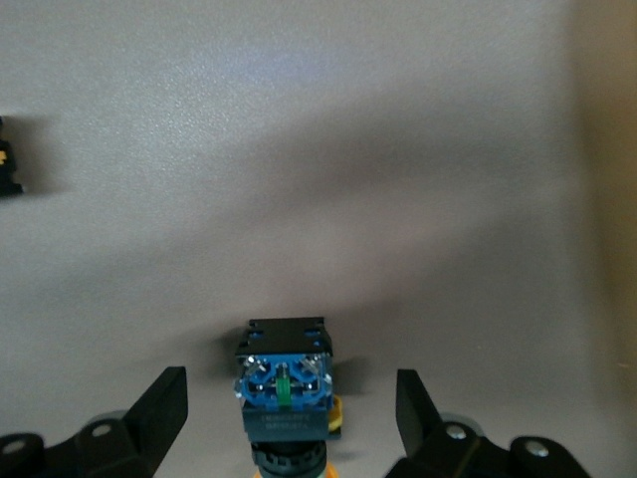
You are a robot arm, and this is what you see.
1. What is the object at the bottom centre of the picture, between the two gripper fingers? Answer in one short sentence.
It is a small electrical component, which looks like a switch with a partly see-through blue body.
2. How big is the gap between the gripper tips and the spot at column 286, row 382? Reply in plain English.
Distance from the fingertips to the spot at column 286, row 382: 2.8 cm.
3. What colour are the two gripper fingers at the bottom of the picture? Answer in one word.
Black
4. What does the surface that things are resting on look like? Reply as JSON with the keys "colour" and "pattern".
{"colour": "grey", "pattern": "plain"}
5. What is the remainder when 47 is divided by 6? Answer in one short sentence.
The remainder is 5.
